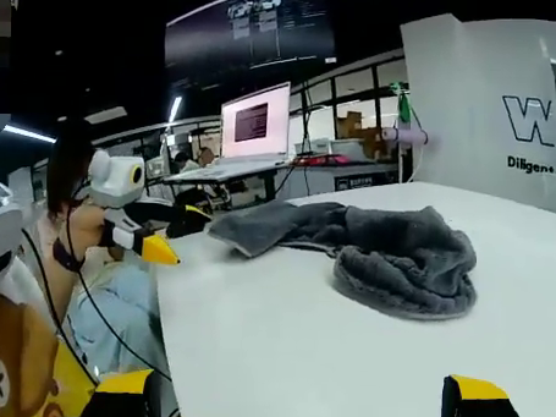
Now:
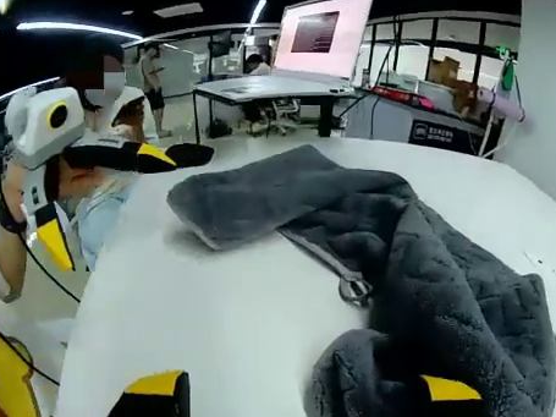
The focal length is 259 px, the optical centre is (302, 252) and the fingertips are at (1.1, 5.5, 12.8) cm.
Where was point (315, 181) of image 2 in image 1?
[293, 211]
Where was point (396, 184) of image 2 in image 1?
[337, 206]
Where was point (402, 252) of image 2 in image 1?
[352, 217]
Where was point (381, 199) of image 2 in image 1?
[333, 212]
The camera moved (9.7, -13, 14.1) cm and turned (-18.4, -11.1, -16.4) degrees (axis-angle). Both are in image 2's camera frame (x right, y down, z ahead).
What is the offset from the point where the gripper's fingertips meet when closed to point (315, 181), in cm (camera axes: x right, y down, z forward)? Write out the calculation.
Match in image 1: (293, 211)
Lens distortion: small
Without the rotation = (293, 211) rotated by (18.4, 11.1, 16.4) degrees = (372, 124)
Shift in x = 372 - 315 = 57 px
Pixels from centre = 372 - 302 = 70 px
Depth = (focal length · move right - pixels from centre · move ahead) / shift = (259 · 9.7 - 70 · 14.1) / 57 = (2512.3 - 987) / 57 = 1525.3 / 57 = 26.8 cm
Right of the camera ≈ 1.4 cm
Down from the camera ≈ -7.6 cm
Offset = (right, down, depth) - fingertips = (1.4, -7.6, 26.8) - (1.1, 5.5, 12.8) = (0.3, -13.1, 14.0) cm
Between the fingers? no
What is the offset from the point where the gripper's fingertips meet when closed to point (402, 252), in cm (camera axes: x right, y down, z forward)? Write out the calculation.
Match in image 1: (352, 217)
Lens distortion: small
Without the rotation = (352, 217) rotated by (18.4, 11.1, 16.4) degrees = (437, 148)
Shift in y = 148 - 252 = -104 px
Pixels from centre = 148 - 252 = -104 px
Depth = (focal length · move down - pixels from centre · move ahead) / shift = (259 · (-13) - (-104) · 14.1) / (-104) = (-3367 - (-1466.4)) / (-104) = -1900.6 / (-104) = 18.3 cm
Right of the camera ≈ 7.5 cm
Down from the camera ≈ 0.0 cm
Offset = (right, down, depth) - fingertips = (7.5, 0.0, 18.3) - (1.1, 5.5, 12.8) = (6.4, -5.5, 5.5) cm
Between the fingers? no
